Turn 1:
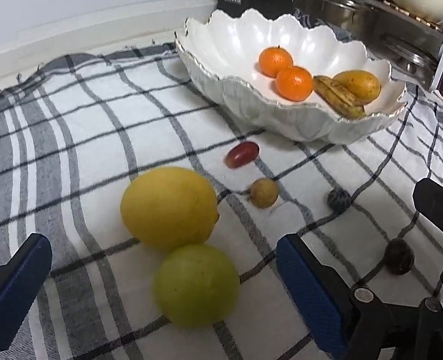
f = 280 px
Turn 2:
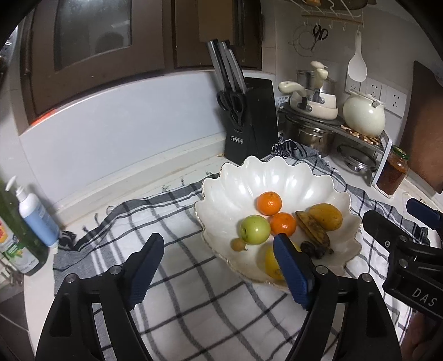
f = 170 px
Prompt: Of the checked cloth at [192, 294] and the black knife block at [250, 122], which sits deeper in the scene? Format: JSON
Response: {"value": "black knife block"}

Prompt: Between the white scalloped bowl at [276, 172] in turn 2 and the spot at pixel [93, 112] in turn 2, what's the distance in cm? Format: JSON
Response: {"value_cm": 41.5}

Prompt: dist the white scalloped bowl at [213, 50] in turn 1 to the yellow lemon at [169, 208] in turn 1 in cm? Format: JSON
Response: {"value_cm": 28.1}

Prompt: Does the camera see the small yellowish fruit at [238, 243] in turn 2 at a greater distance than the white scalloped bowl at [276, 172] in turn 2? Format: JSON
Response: {"value": false}

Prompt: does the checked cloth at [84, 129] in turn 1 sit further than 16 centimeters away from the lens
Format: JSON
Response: {"value": true}

